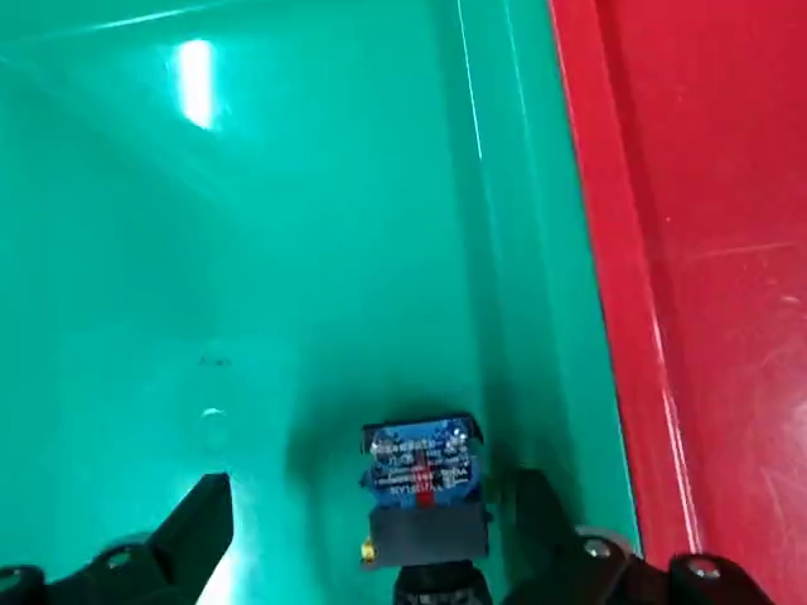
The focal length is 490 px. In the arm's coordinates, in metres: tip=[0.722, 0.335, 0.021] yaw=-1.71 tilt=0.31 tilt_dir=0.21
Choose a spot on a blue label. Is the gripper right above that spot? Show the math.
Blue label: at (423, 484)
Going straight down, the gripper lands at: (378, 475)
Gap right in the picture ≈ 0.016 m
Gap up in the picture ≈ 0.000 m
Picture right, in the arm's axes = (cos(yaw), sin(yaw)) = (cos(-1.71), sin(-1.71)) = (-0.139, -0.990)
Picture up, in the arm's axes = (-sin(yaw), cos(yaw)) = (0.990, -0.139)
Move = gap right * picture right + gap up * picture up = 0.016 * (-0.139, -0.990) + 0.000 * (0.990, -0.139) = (-0.002, -0.016) m
Target = tip + move = (0.722, 0.335) + (-0.002, -0.016) = (0.720, 0.319) m
Length of the move = sqrt((-0.002)^2 + (-0.016)^2) = 0.016 m
Lined up (within 0.02 m)? 0.016 < 0.02, so yes
